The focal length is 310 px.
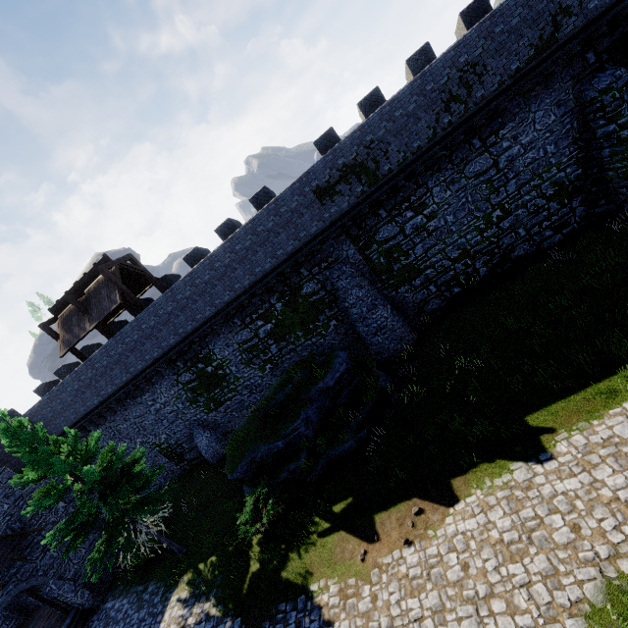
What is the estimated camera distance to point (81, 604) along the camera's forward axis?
17.3 metres

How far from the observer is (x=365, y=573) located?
9.58m

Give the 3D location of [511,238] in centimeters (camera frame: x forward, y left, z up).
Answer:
(1594, -1004, 381)

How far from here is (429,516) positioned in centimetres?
976

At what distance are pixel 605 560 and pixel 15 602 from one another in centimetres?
3222

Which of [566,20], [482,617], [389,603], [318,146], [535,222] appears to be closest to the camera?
[482,617]

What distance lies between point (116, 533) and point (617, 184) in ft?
87.0

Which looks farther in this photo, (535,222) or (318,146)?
(318,146)

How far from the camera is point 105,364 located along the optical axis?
19.3m

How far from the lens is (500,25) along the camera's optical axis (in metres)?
12.1

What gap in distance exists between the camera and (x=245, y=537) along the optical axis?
13.1 m

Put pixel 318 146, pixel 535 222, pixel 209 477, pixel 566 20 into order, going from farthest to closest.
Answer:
pixel 209 477, pixel 318 146, pixel 535 222, pixel 566 20

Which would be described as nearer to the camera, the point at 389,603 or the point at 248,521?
the point at 389,603

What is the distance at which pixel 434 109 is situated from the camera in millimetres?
13320

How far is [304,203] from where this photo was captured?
15.1 metres

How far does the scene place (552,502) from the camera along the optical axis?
791 cm

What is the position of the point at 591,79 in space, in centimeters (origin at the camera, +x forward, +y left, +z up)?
(1302, -1150, 971)

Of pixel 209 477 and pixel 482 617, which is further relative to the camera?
pixel 209 477

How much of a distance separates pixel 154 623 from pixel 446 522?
13597 mm

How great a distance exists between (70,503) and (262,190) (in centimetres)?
2487

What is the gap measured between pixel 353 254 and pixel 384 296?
2904 millimetres

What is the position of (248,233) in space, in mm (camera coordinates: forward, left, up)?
(15727, 3268, 4055)

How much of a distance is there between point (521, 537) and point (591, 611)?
164cm
